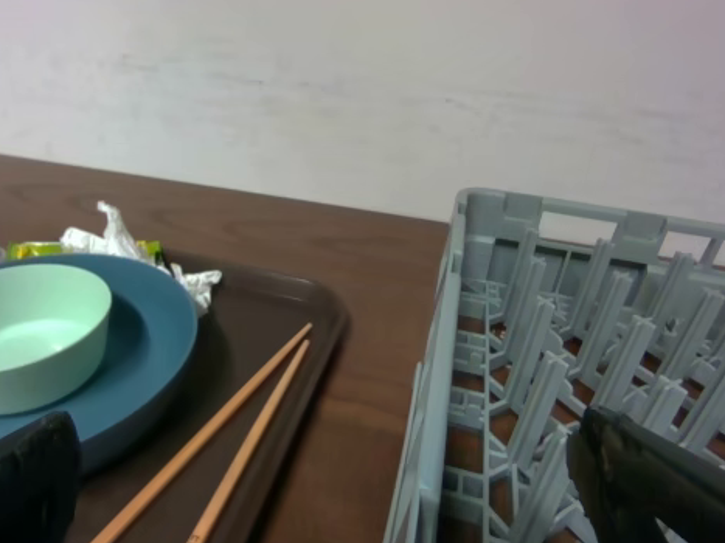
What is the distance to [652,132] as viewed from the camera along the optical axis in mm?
537

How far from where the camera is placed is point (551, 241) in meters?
0.445

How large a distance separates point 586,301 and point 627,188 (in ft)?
0.694

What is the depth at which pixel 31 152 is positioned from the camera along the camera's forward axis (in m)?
0.658

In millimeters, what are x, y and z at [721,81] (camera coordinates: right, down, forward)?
(340, -182, 509)

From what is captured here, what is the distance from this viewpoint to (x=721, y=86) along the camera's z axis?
0.511 meters

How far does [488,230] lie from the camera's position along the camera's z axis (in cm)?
44.8

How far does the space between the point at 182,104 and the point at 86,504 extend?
479 mm

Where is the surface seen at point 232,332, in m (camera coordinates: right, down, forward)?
(-0.102, 0.048, 0.386)

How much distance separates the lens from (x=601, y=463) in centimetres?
8.4

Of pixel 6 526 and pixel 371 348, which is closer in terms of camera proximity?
pixel 6 526

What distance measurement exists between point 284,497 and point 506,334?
19.9 cm

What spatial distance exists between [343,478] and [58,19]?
2.027ft

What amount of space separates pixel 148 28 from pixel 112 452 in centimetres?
49.9

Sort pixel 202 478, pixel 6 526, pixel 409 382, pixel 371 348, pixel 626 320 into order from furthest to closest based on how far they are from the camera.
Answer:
pixel 626 320, pixel 371 348, pixel 409 382, pixel 202 478, pixel 6 526

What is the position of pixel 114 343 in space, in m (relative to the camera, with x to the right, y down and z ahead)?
(-0.177, 0.051, 0.343)

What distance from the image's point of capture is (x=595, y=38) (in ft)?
1.663

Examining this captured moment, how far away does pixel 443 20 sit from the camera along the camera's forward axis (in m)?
0.516

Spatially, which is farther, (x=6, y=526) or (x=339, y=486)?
(x=339, y=486)

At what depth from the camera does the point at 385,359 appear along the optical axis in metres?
0.384

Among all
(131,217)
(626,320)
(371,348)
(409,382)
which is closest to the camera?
(409,382)

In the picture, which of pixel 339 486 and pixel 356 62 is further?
pixel 356 62

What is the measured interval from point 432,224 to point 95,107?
450mm
